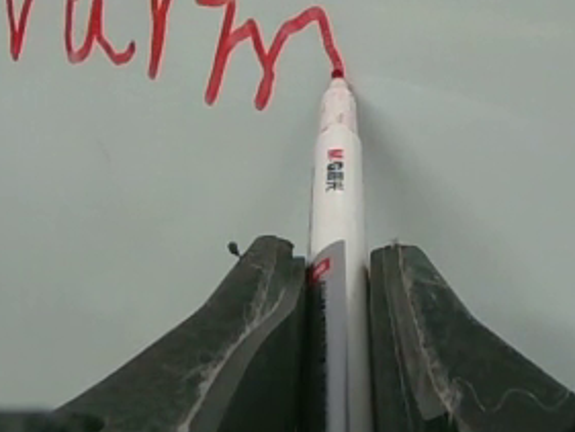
**In terms of depth, which comes first from the camera: the point at (526, 381) or the point at (393, 301)?**
point at (526, 381)

**What's the camera depth reading for the point at (314, 426) (meters)? Number only.**
0.105

**Tell me how far it is between the point at (193, 277) and the point at (260, 353). (in meters) Number only.**
0.165

**Would you say the point at (193, 277) is behind the point at (260, 353), depth-wise, from the camera's view?**
yes

**How much farther from the viewer is the point at (524, 222) than the point at (250, 289) (meters)? Number only.**
0.084

**How far is the point at (524, 222) located from the point at (314, 426) (meters)? Number only.**
0.108

